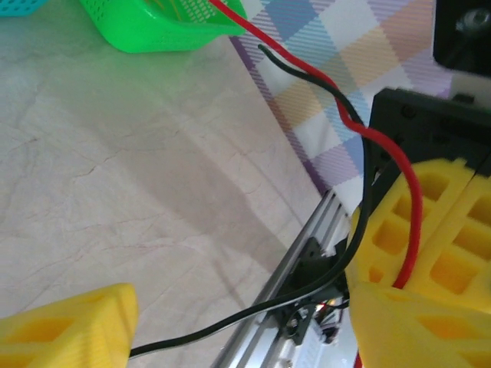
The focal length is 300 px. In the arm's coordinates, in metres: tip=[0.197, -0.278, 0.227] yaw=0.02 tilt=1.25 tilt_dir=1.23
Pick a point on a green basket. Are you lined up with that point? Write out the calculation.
Green basket: at (135, 26)
Spot straight below the gripper: (26, 360)
Gap right in the picture ≈ -0.033 m (measured in the arm's xy plane; from this camera angle, the point appears right of the landing spot)
Gap up in the picture ≈ 0.318 m
Picture right, in the arm's axes = (cos(yaw), sin(yaw)) = (cos(0.02), sin(0.02)) = (1.000, 0.020)
Picture up, in the arm's axes = (-sin(yaw), cos(yaw)) = (-0.020, 1.000)
Move = gap right × picture right + gap up × picture up = -0.033 × (1.000, 0.020) + 0.318 × (-0.020, 1.000) = (-0.039, 0.317) m
Goal = tip + move = (0.197, -0.278) + (-0.039, 0.317) = (0.158, 0.039) m
Distance to move = √((-0.039)² + 0.317²) = 0.319 m
Lined up (within 0.02 m)? 0.319 ≥ 0.02, so no
